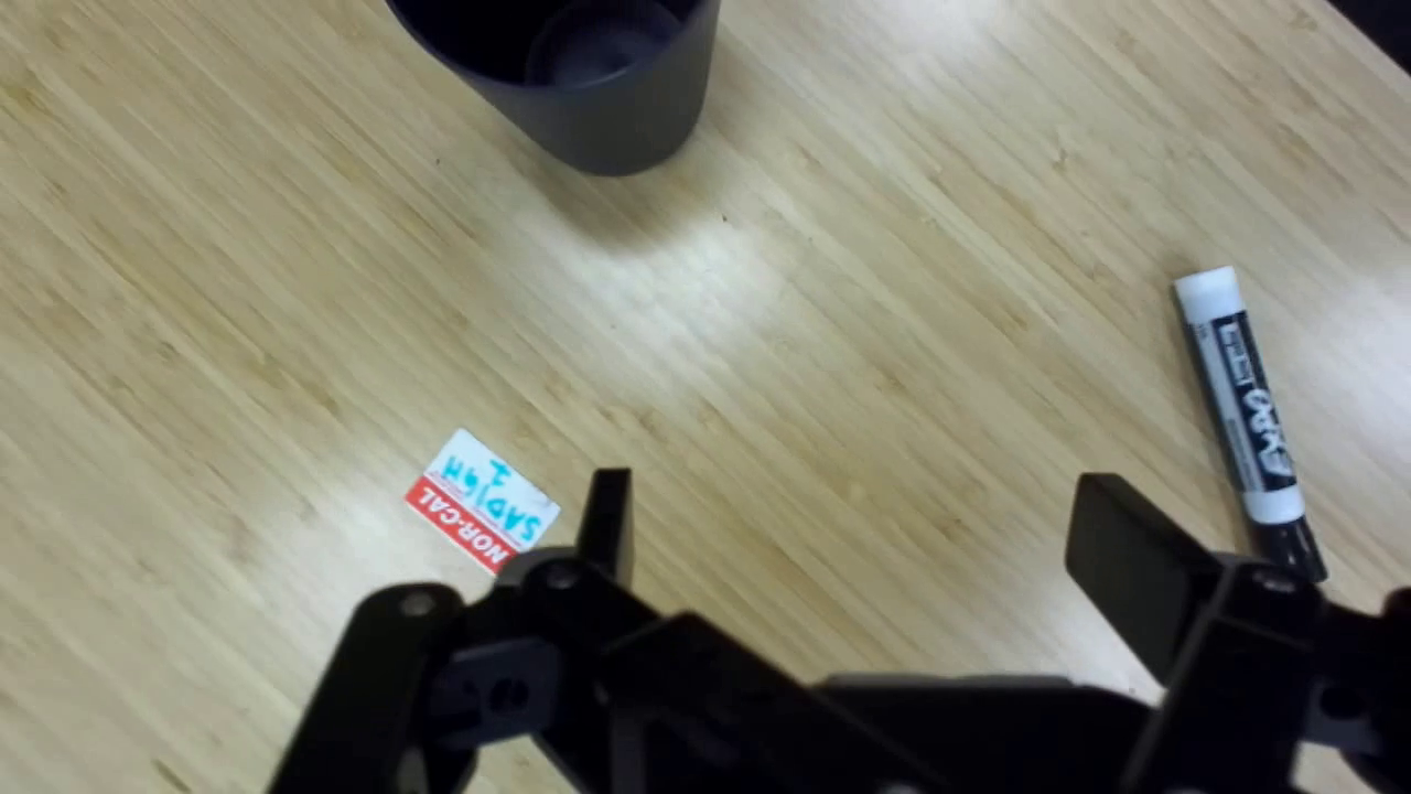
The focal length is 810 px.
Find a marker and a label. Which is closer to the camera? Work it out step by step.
Marker: at (1207, 290), depth ≈ 28.2 cm
Label: at (472, 494), depth ≈ 31.5 cm
Comparison: 28.2 < 31.5
Answer: marker
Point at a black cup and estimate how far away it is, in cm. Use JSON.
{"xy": [600, 122], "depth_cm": 23.4}
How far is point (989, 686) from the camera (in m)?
0.097
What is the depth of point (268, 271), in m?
0.316
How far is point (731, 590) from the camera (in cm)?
31.0
